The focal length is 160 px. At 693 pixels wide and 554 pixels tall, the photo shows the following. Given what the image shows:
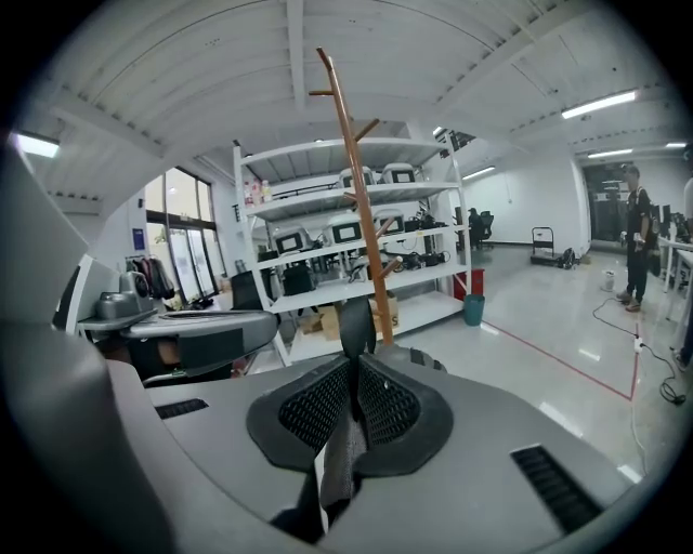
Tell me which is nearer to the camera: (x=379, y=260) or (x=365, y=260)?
(x=379, y=260)

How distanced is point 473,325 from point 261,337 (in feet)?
6.307

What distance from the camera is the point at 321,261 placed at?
220.55 inches

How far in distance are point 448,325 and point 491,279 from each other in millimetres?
1677

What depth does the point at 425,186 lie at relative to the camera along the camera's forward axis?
128.3 cm

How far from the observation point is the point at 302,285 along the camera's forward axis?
1.480 metres

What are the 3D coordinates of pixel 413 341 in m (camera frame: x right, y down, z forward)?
(0.578, 0.647, 1.500)

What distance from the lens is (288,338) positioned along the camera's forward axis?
1.837m

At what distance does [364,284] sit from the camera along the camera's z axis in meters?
1.504

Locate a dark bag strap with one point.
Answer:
(352,324)

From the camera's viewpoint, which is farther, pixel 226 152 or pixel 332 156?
pixel 226 152

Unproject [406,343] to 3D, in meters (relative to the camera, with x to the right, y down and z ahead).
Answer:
(0.510, 0.663, 1.493)

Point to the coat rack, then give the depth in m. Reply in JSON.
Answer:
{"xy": [356, 184], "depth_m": 0.394}

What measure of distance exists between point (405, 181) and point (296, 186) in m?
4.496

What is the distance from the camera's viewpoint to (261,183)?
1.066 meters

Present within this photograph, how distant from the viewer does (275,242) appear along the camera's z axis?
1339mm

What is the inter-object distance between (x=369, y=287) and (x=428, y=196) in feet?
4.286

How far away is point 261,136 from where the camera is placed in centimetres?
309.4

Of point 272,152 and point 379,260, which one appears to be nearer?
point 379,260
